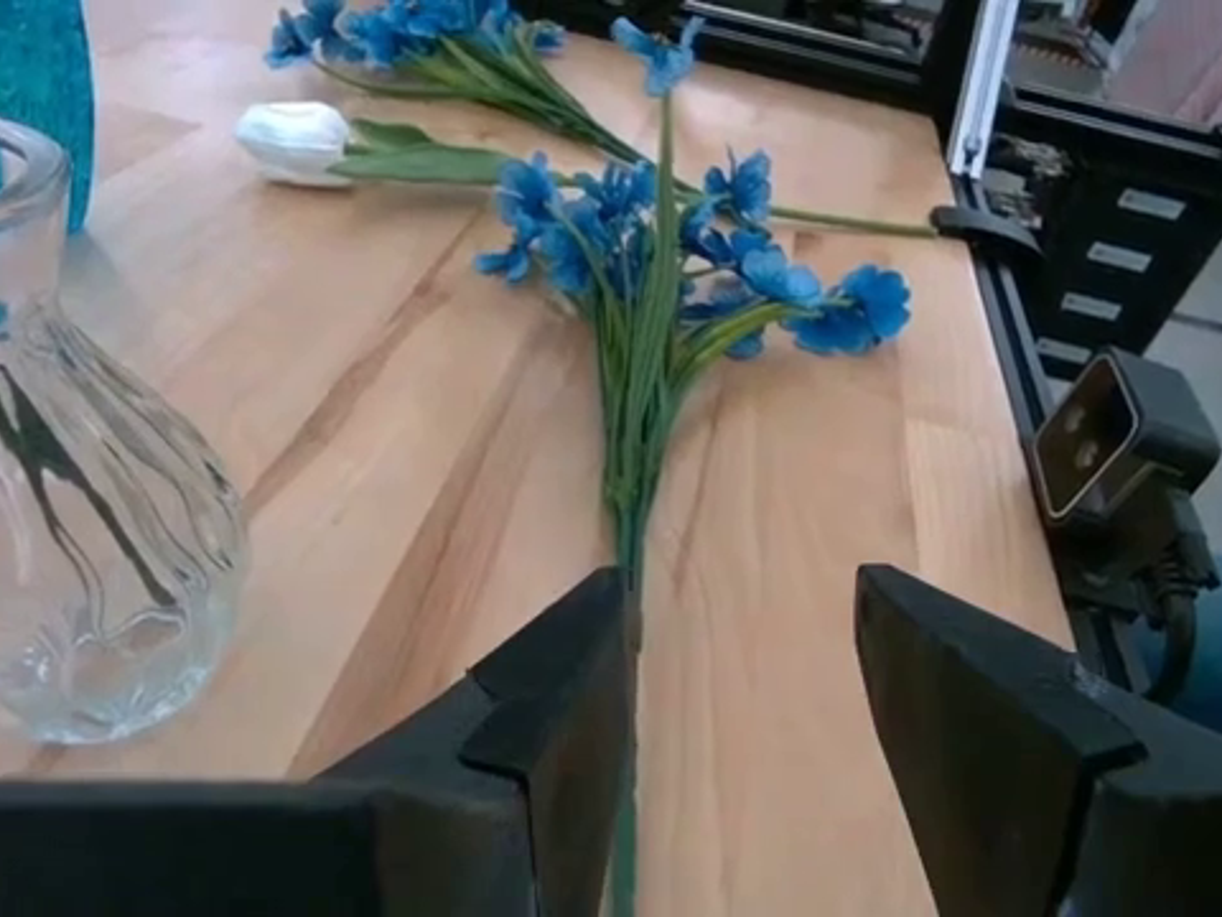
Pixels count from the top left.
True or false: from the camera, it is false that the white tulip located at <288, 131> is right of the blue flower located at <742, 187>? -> true
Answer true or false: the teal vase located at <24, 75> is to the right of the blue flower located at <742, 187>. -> false
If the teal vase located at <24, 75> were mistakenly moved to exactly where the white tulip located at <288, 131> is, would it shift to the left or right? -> right
